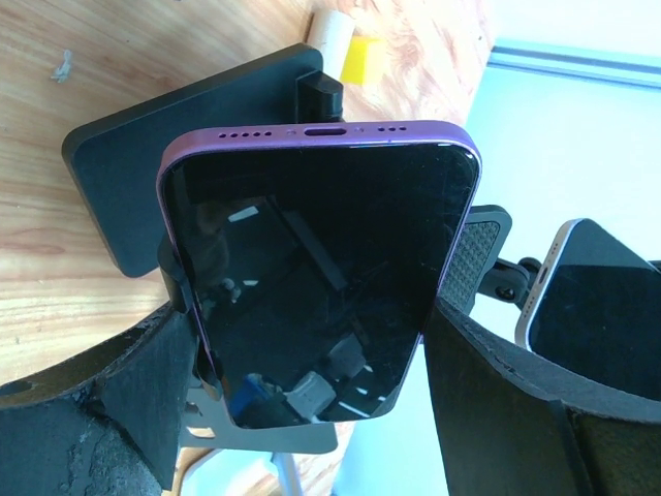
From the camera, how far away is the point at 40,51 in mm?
144

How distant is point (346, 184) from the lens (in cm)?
9.9

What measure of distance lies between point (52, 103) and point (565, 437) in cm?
17.6

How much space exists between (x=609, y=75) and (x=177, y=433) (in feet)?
2.206

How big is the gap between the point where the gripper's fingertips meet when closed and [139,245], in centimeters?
8.3

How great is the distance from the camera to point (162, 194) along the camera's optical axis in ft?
0.318

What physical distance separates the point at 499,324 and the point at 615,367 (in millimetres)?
445

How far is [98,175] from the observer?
0.499 feet

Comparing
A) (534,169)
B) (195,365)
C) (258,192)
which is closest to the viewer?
(258,192)

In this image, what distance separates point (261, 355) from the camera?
0.138m

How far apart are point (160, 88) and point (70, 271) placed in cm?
8.5

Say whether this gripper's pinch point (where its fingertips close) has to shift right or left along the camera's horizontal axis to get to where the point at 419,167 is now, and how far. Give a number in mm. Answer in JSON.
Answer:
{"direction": "right", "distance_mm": 25}

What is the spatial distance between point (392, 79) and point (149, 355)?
338 mm

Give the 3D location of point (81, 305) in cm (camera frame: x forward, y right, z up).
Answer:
(18.8, -10.8, -2.5)

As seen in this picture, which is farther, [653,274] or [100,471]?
[653,274]

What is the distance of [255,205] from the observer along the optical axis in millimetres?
101

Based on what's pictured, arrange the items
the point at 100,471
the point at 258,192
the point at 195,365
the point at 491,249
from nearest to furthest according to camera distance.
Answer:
the point at 100,471 → the point at 258,192 → the point at 195,365 → the point at 491,249

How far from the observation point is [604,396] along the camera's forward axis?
2.91 inches

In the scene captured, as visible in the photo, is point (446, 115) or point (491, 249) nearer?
point (491, 249)

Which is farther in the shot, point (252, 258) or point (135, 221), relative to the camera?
point (135, 221)

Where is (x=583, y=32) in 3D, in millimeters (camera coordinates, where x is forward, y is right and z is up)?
(546, 304, 260)

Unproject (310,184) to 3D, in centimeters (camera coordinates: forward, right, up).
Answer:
(9.8, -0.5, 1.4)

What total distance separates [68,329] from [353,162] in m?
0.158

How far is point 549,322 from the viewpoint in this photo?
0.646ft

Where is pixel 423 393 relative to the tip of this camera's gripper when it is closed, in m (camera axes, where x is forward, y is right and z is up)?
(0.521, 0.145, -0.198)

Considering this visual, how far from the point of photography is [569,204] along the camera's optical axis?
0.608 metres

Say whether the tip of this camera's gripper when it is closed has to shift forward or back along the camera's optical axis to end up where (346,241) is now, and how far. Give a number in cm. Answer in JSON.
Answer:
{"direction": "back", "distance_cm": 3.9}
